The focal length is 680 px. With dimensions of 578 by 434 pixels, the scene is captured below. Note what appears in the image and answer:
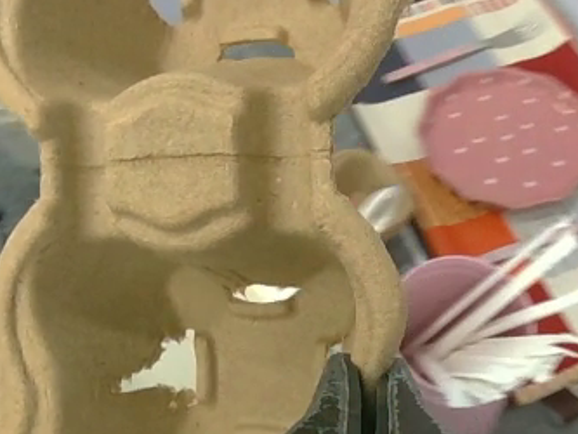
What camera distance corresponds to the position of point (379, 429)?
10.0 cm

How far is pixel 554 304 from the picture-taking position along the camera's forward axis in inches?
16.90

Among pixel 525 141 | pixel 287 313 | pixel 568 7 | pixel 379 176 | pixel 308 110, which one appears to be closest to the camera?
pixel 308 110

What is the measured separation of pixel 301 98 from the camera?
13.9 centimetres

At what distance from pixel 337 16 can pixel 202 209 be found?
65mm

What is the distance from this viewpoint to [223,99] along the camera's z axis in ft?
0.46

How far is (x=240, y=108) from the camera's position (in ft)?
0.46

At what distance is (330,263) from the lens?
152 millimetres

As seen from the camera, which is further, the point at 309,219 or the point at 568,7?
the point at 568,7

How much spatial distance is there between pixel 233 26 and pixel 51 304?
0.275 feet

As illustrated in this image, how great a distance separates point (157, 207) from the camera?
0.15m

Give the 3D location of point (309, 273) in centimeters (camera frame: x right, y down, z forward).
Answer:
(0.5, 1.4, 16.3)

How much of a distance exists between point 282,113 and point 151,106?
0.03 m

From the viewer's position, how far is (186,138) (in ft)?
0.47

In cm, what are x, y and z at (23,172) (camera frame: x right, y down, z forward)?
(-28.0, -4.5, 77.4)

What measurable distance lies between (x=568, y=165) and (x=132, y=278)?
0.62 metres

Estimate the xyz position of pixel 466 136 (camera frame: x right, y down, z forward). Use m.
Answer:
(0.193, -0.088, 0.734)

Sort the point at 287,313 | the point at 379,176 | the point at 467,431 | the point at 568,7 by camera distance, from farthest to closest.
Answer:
1. the point at 568,7
2. the point at 379,176
3. the point at 467,431
4. the point at 287,313

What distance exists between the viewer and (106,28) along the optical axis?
0.18 metres

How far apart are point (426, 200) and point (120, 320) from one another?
548 millimetres

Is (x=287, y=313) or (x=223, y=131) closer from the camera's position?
(x=223, y=131)

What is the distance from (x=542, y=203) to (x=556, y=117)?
12.4cm

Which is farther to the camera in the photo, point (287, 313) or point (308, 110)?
point (287, 313)
